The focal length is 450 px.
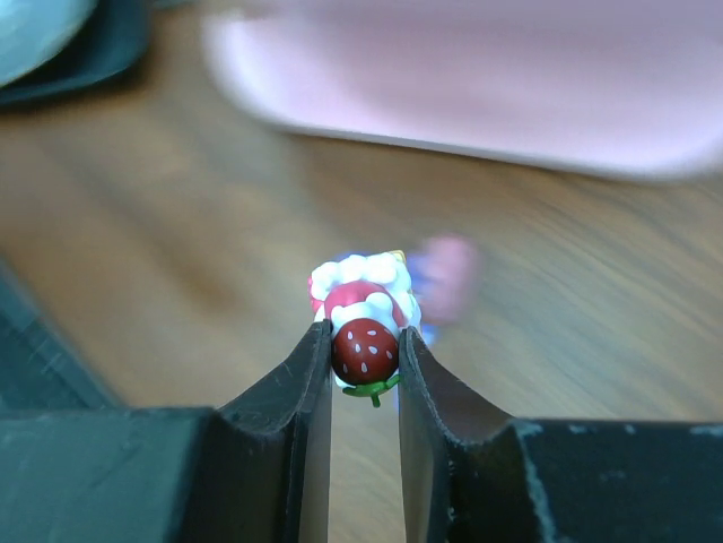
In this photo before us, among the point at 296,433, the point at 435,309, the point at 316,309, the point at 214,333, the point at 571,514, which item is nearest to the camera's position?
the point at 571,514

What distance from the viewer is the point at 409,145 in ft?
1.031

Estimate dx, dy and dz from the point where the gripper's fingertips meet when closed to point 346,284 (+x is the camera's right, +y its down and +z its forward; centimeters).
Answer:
(-0.7, -1.6, 0.3)

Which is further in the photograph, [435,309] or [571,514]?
[435,309]

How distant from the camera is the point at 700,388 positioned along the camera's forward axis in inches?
10.96

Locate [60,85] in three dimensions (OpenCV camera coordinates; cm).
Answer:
(-27.0, -16.8, 38.2)

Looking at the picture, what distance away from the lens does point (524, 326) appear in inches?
11.93

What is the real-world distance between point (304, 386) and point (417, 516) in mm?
35

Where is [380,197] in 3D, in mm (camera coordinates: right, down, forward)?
(7, -61, 333)

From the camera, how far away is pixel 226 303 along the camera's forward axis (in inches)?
13.66

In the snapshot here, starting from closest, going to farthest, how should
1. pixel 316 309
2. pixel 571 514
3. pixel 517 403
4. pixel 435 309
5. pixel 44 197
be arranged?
pixel 571 514
pixel 316 309
pixel 435 309
pixel 517 403
pixel 44 197

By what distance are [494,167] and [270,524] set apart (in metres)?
0.299

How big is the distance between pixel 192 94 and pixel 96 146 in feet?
0.326

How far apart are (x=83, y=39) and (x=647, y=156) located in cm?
47.3

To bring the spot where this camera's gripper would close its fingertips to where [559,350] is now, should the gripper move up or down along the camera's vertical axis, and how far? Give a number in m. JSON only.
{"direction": "down", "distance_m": 0.030}

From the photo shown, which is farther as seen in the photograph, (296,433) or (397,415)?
(397,415)

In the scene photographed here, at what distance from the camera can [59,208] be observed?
1.271 feet

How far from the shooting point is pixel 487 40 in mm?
302

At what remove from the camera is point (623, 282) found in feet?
0.966

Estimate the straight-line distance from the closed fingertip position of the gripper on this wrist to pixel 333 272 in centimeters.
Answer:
2.8

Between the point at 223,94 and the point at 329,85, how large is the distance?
0.348ft

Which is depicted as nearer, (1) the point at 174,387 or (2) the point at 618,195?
(2) the point at 618,195

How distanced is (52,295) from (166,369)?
0.129 meters

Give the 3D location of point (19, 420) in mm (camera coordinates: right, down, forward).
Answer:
(-27, 11, 34)

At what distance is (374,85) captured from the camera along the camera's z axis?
0.315m

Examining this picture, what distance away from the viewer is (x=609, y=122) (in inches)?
11.06

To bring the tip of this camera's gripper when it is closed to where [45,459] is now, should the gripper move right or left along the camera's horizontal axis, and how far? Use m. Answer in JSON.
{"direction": "left", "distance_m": 0.022}
